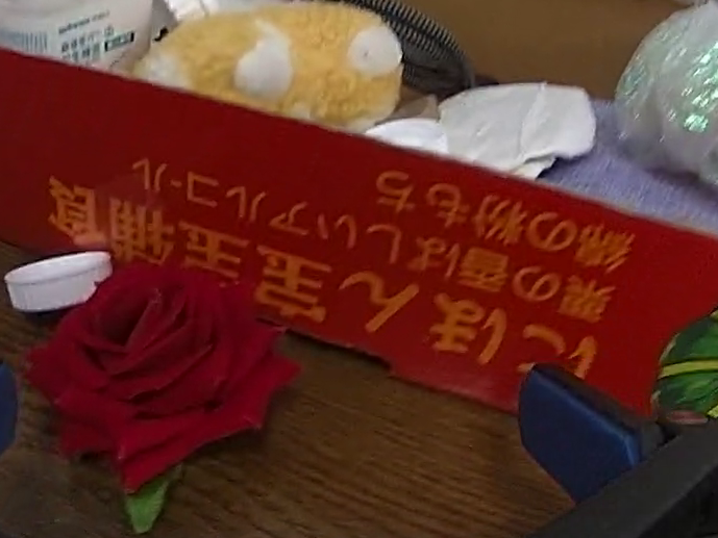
Query: in this photo, which way does the plush toy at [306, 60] have to slide to end up at the red cardboard box at [456, 272]: right or left?
Result: Right.
Query: Does the red rose have a width smaller than 10 cm? Reply YES or NO.
Result: YES.
Query: In the camera's frame, what displacement brings the smaller white cap at [46, 286] to where the red cardboard box at [456, 272] is? Give left/right, up/down and forward/back. Measure in centimetres.
Result: Right by 10 cm, up by 1 cm and back by 1 cm.
Query: In camera depth, does carrying the plush toy to the red rose take it farther from the lens or closer to the lens?
Result: Closer.
Query: With the red rose as the goal, is the required motion of the red cardboard box at [456, 272] to the left or to the right in the image?
Result: Left.
